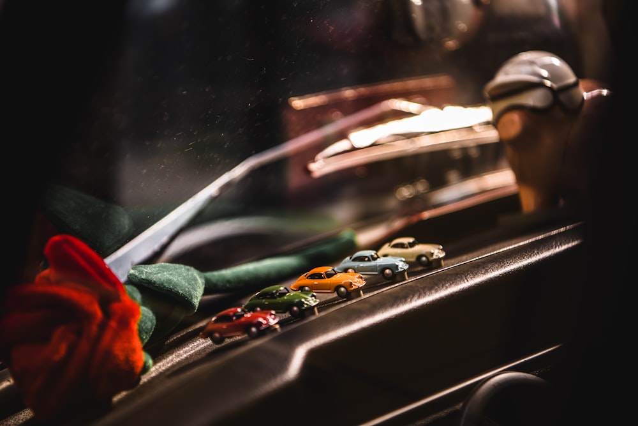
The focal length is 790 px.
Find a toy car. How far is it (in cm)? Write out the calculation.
Location: (239, 324)
Edge pixels: (200, 332), (278, 318)
Apparent size = √((278 − 200)² + (332 − 318)²) = 79 px
Actual size ≈ 4.3 cm
Distance = focal length × actual size / apparent size = 790 × 4.3 / 79 = 43.0 cm
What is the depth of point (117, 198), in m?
0.453
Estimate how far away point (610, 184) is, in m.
0.408
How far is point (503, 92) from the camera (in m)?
0.536
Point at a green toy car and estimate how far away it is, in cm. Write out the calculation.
Location: (282, 301)
Edge pixels: (248, 299), (318, 302)
Apparent size = √((318 − 248)² + (302 − 299)²) = 70 px
Actual size ≈ 3.9 cm
Distance = focal length × actual size / apparent size = 790 × 3.9 / 70 = 44.0 cm
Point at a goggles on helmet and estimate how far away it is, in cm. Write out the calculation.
Location: (536, 99)
Edge pixels: (490, 105), (582, 93)
Apparent size = √((582 − 490)² + (105 − 93)²) = 93 px
Actual size ≈ 6.1 cm
Distance = focal length × actual size / apparent size = 790 × 6.1 / 93 = 51.8 cm
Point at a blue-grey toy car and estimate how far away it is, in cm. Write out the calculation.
Location: (373, 264)
Edge pixels: (339, 264), (407, 266)
Apparent size = √((407 − 339)² + (266 − 264)²) = 68 px
Actual size ≈ 4.0 cm
Distance = focal length × actual size / apparent size = 790 × 4.0 / 68 = 46.5 cm
